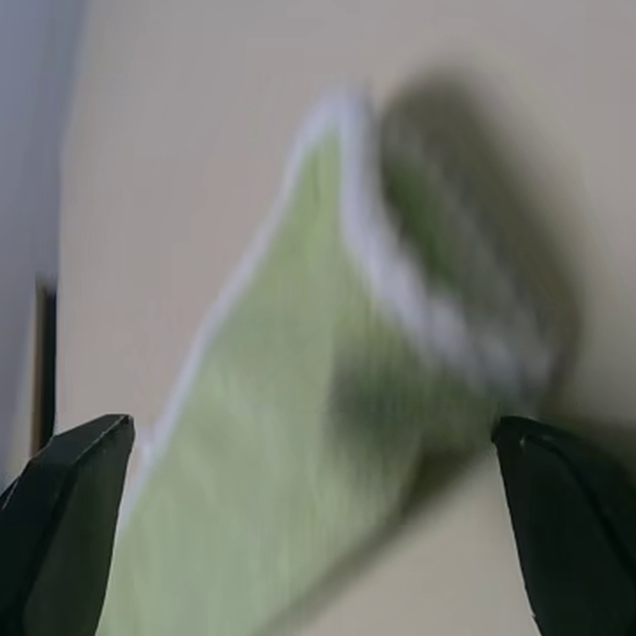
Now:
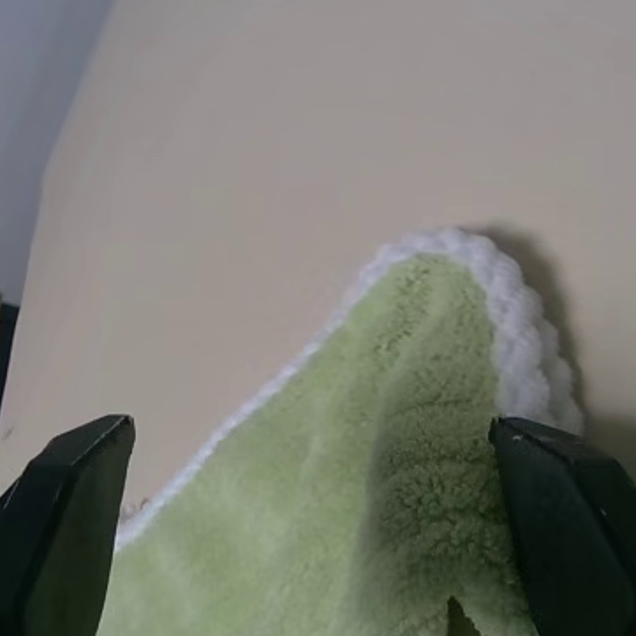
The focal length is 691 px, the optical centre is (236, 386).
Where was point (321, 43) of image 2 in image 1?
out of view
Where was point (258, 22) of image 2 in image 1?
out of view
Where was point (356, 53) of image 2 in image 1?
out of view
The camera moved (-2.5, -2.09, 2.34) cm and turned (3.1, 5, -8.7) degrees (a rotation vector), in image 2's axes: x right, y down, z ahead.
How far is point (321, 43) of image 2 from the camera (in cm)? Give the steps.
In image 1: out of view, so can't triangulate
Depth by eye ≈ 29.7 cm
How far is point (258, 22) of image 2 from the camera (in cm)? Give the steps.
In image 1: out of view, so can't triangulate
Depth by eye ≈ 39.1 cm
